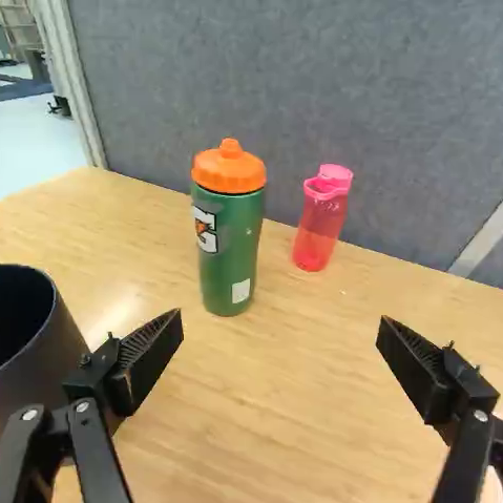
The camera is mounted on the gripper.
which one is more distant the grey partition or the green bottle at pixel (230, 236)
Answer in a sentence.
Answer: The grey partition lies farther out.
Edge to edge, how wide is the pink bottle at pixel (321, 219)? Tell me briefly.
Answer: Something like 2.5 in.
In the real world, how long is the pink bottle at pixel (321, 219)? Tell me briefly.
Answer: Maybe 6.9 in.
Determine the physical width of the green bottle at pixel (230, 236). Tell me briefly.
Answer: Looks like 2.7 in.
